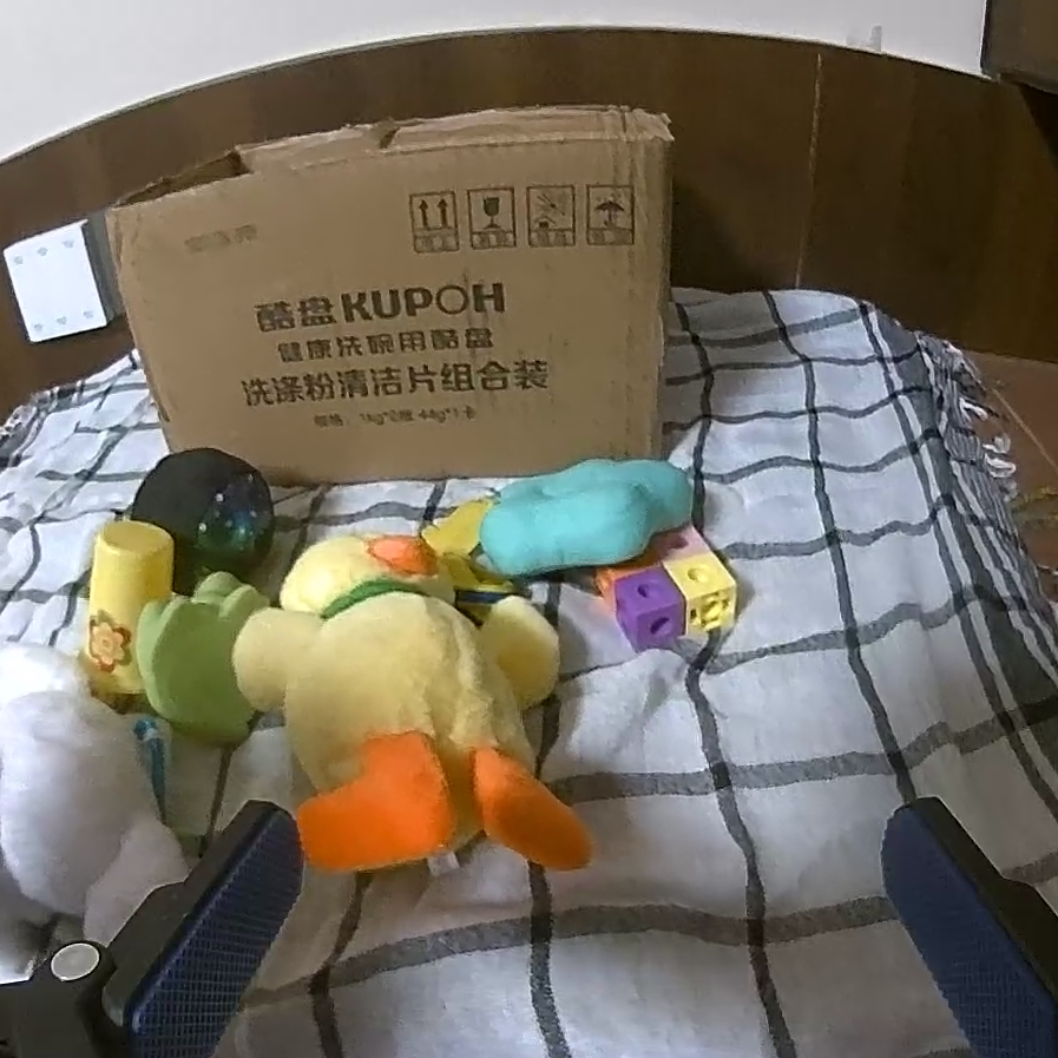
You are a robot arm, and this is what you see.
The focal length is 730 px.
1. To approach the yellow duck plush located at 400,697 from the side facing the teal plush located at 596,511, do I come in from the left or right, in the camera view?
right
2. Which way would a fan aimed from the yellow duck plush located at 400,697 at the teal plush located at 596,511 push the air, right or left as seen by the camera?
right
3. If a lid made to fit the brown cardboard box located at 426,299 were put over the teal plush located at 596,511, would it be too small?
no
